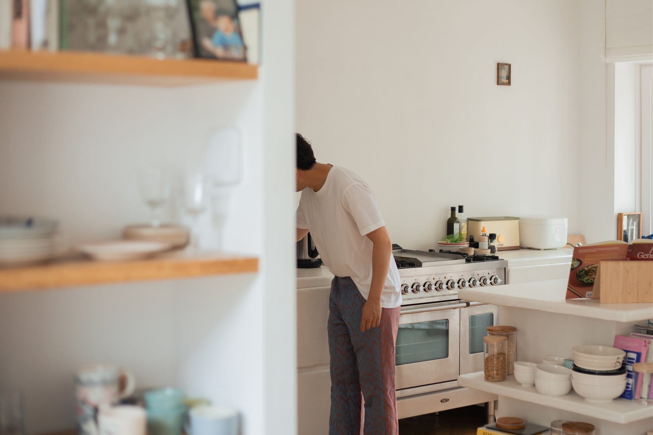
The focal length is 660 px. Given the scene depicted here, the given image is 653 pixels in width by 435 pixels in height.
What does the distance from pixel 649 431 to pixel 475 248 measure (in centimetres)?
173

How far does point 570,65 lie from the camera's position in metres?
5.22

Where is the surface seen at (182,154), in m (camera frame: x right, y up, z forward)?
(-0.33, 0.15, 1.51)

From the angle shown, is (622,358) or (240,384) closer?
(240,384)

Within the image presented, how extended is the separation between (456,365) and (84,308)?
103 inches

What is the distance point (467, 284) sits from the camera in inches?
148

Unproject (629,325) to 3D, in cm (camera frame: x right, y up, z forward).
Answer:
(122, -44, 264)

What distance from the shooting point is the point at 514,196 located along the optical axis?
16.1 feet

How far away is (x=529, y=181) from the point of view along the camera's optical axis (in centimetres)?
500

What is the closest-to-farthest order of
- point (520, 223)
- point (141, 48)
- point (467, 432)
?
point (141, 48)
point (467, 432)
point (520, 223)

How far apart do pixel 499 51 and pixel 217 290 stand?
12.7ft

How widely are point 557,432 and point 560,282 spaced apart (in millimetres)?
771

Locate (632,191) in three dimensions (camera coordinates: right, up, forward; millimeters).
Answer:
(2445, 209, 5242)

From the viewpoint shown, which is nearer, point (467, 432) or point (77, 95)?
point (77, 95)

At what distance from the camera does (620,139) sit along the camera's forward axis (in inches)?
201

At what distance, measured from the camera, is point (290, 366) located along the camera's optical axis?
4.41 ft

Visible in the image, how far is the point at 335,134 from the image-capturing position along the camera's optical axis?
156 inches

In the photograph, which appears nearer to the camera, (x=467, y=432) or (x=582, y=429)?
(x=582, y=429)

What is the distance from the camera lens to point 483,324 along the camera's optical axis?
3836 mm

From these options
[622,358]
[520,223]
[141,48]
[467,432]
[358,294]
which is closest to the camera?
[141,48]

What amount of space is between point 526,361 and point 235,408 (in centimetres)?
179

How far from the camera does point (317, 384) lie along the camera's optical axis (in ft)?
10.7

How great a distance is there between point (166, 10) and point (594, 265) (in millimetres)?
1913
